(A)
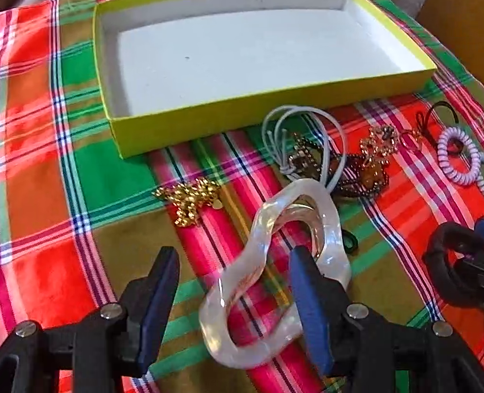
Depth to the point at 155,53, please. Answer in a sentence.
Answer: The point at 155,53 is at a depth of 210 mm.
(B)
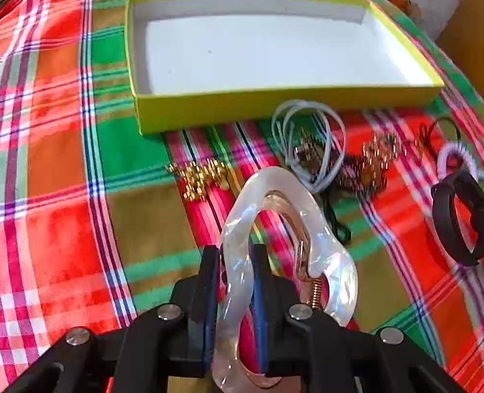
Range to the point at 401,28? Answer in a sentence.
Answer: Measured from the camera, the point at 401,28 is 330 mm away.
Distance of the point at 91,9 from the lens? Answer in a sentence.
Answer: From the lens, the point at 91,9 is about 233 mm away.
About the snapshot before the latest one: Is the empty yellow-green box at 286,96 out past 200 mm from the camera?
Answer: No
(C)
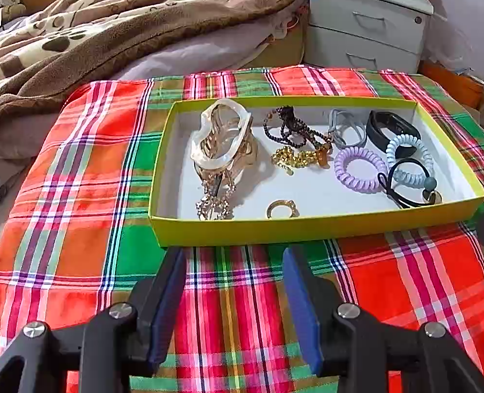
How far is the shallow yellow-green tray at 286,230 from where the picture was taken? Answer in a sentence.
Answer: From the lens, the shallow yellow-green tray at 286,230 is about 199 mm away.
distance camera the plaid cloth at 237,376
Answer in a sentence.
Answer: Relative to the camera, the plaid cloth at 237,376 sits at a depth of 152 mm.
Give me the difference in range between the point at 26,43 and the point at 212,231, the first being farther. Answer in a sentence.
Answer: Compared with the point at 212,231, the point at 26,43 is farther from the lens by 459 mm.
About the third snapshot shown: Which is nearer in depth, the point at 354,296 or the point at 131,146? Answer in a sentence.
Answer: When the point at 354,296 and the point at 131,146 are compared by distance to the camera, the closer is the point at 354,296.
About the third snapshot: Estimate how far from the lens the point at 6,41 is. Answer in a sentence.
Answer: The point at 6,41 is at a depth of 719 mm.
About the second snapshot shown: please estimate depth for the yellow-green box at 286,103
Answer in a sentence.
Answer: The distance from the camera to the yellow-green box at 286,103 is 191 mm.
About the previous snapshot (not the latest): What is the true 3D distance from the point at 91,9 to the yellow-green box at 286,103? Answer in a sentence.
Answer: Taking depth into account, the point at 91,9 and the yellow-green box at 286,103 are 229 mm apart.
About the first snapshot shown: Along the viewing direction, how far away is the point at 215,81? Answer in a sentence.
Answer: The scene depth at the point at 215,81 is 202 mm.
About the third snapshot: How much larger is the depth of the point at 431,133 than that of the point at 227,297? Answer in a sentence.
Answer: Seen from the camera, the point at 431,133 lies further off than the point at 227,297 by about 88 mm.
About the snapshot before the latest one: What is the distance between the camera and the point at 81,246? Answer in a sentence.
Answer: The distance between the lens and the point at 81,246 is 141 mm.
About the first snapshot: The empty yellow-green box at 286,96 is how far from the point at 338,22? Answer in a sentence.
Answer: Taking depth into account, the point at 338,22 and the empty yellow-green box at 286,96 are 183 mm apart.
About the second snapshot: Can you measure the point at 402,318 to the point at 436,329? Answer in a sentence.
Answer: The distance from the point at 402,318 to the point at 436,329 is 33 mm.
